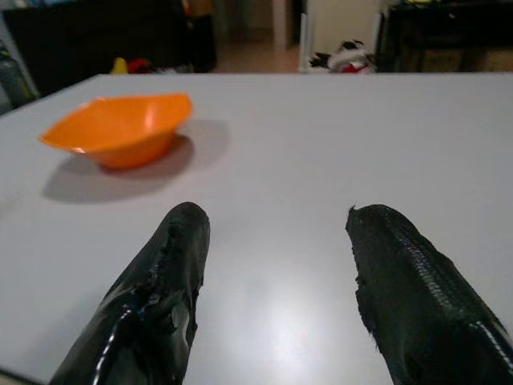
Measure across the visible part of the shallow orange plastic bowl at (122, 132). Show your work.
Real span ~ 16.3 cm
Edge pixels: (40, 137), (175, 129)
Span in pixels = sqrt((175 - 40)**2 + (137 - 129)**2) = 135 px
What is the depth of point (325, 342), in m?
0.198
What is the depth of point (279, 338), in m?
0.204
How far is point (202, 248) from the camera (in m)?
0.093
